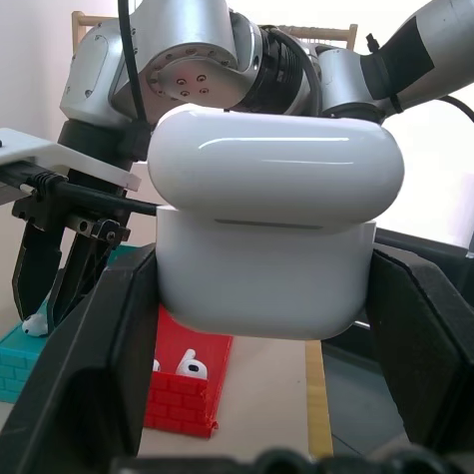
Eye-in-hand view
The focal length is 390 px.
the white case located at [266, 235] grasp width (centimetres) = 4.8
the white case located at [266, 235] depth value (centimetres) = 8.4
